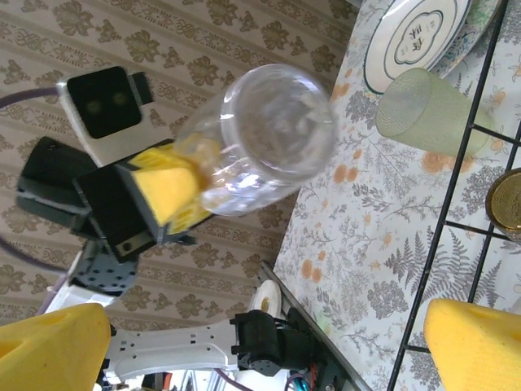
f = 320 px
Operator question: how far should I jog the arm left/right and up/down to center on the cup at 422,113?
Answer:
right by 16.0 centimetres, up by 1.2 centimetres
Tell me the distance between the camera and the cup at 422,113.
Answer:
31.5 centimetres
